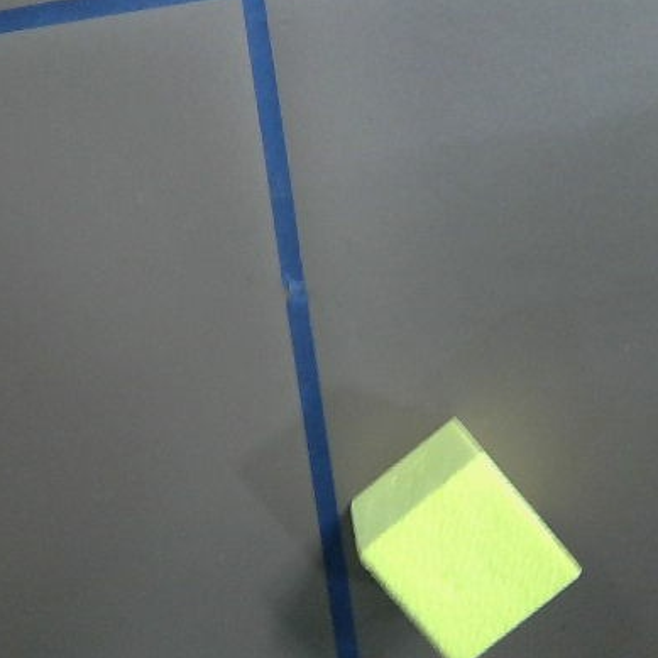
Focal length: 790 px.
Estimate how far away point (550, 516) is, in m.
0.352
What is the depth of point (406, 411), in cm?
35.0
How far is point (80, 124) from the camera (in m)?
0.344
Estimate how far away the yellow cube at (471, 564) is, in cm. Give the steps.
Physical size: about 8.2 cm
Edge pixels: (391, 467), (520, 624)
Size in the image = sqrt((520 - 391)^2 + (624 - 467)^2) = 203 px
Distance from the camera = focal length * physical size / size in the image = 790 * 8.2 / 203 = 31.9 cm
